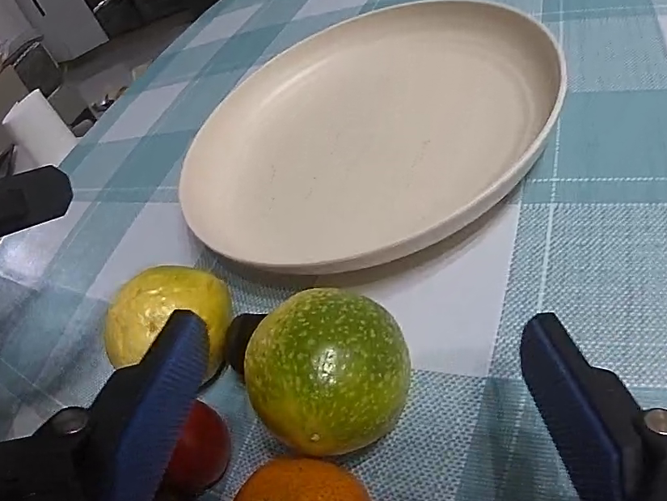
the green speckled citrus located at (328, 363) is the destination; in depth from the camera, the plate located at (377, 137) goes closer
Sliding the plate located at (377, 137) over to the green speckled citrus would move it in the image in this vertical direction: down.
